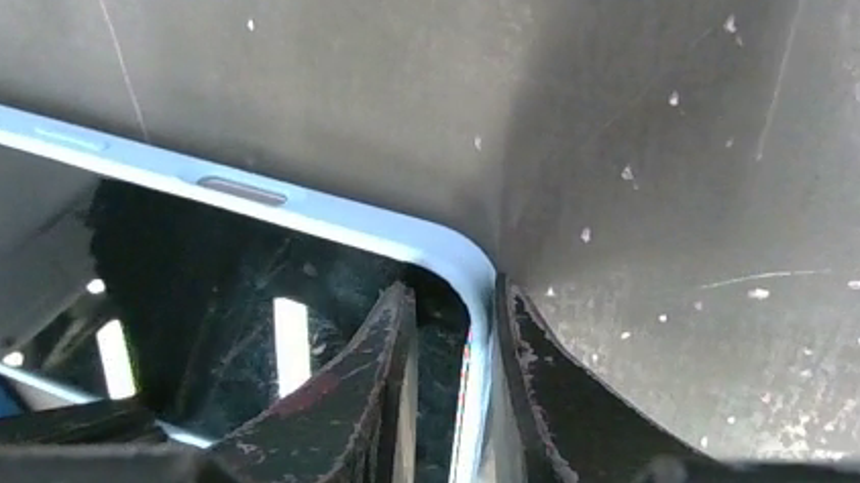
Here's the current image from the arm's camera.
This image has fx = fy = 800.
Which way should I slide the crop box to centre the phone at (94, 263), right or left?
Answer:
left
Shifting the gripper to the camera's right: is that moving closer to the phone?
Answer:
no
